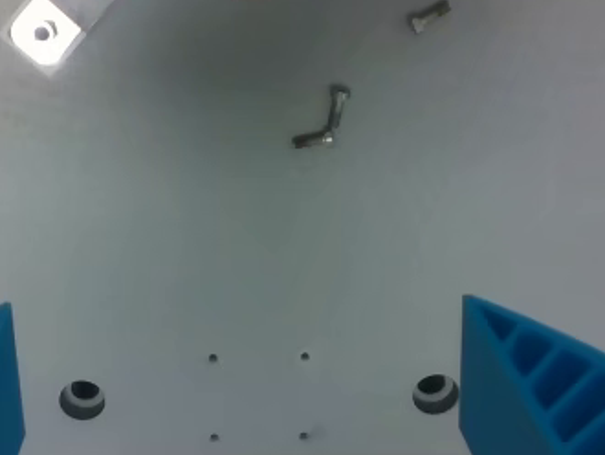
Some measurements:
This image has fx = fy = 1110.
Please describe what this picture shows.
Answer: A gripper with blue fingers is positioned above a smooth grey surface with several holes in it, on which three small metal bolts lie near a bright white piece with a hole in it.
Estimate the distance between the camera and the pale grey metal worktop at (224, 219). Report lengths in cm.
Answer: Approx. 41.5 cm.
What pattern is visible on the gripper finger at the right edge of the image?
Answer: A row of ribs with hollow gaps
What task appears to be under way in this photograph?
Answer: The gripper appears to be about to pick up small bolts.
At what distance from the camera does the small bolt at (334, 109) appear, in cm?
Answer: Approx. 39.9 cm.
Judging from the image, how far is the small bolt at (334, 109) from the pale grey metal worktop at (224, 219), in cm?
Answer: Approx. 5.8 cm.
